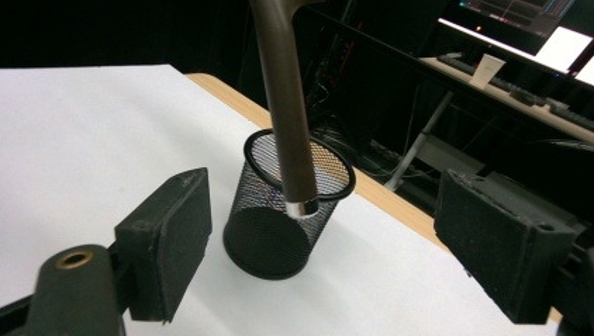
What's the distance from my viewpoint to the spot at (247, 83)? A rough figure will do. ~151 cm
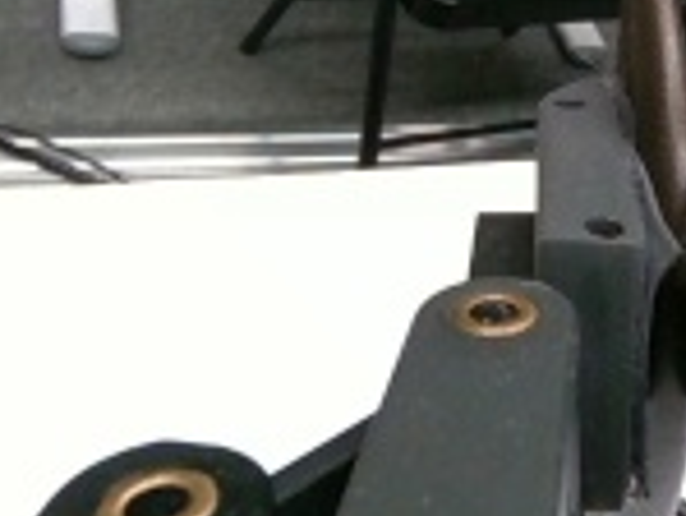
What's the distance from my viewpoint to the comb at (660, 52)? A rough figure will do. ~9 cm
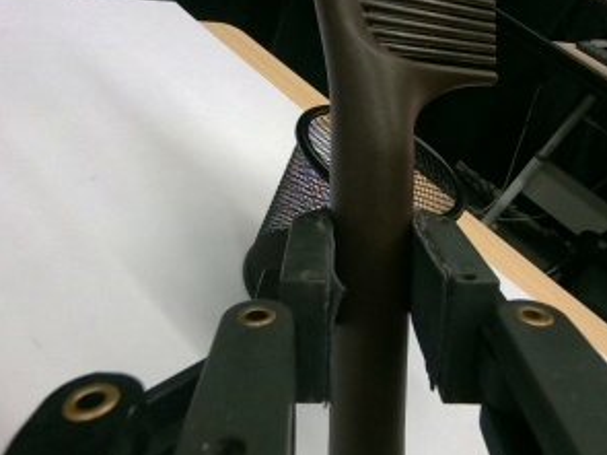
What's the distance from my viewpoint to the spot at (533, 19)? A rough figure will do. ~128 cm
